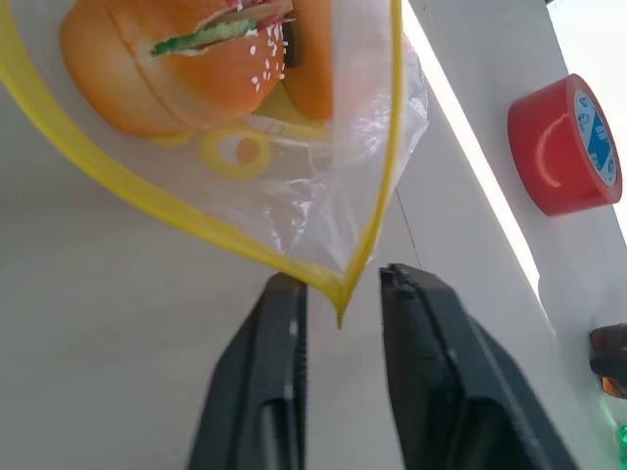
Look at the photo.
Are the camera and pixel (445, 137) separated by more than 50cm? True or false? False
Could you estimate how far pixel (563, 197) is from the camera, in cm? Roughly is fine. 32
Tell me the distance from the viewpoint to the orange snacks at pixel (187, 69). Give it in cm. Roughly is fine. 11
need distance pixel (445, 137) to the orange snacks at pixel (187, 69)
Give it in cm. Roughly is fine. 20
Let me know how far beyond pixel (335, 280) pixel (591, 384) sits along the viewing direction. Give it in cm. Roughly is fine. 23
Between pixel (217, 39) and pixel (544, 328), which is nearer the lens? pixel (217, 39)
